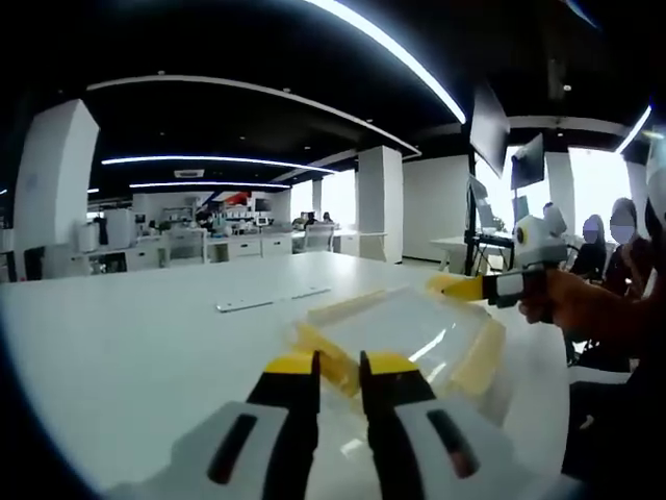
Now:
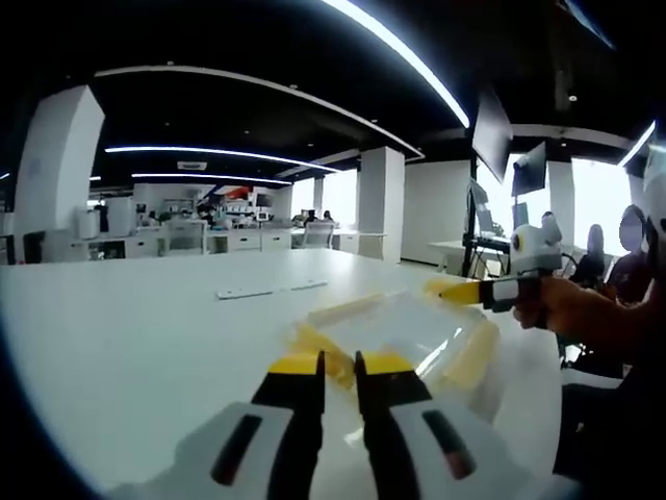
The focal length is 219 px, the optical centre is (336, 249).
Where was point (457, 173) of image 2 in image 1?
[455, 169]
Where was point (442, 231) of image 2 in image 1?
[443, 228]
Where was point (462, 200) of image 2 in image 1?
[462, 196]
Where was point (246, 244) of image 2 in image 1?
[246, 250]
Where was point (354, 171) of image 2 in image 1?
[352, 171]
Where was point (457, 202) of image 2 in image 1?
[457, 198]
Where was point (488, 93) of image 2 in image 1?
[484, 87]
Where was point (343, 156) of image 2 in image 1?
[341, 157]
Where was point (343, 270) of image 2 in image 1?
[346, 272]
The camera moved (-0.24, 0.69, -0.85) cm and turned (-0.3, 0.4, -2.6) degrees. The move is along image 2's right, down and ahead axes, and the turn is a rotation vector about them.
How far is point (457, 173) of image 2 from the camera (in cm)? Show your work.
Match in image 1: (455, 169)
Lens distortion: too large to triangulate
Estimated depth ≈ 488.3 cm
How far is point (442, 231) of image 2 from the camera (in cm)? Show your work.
Match in image 1: (443, 228)
Lens distortion: too large to triangulate
Estimated depth ≈ 528.3 cm
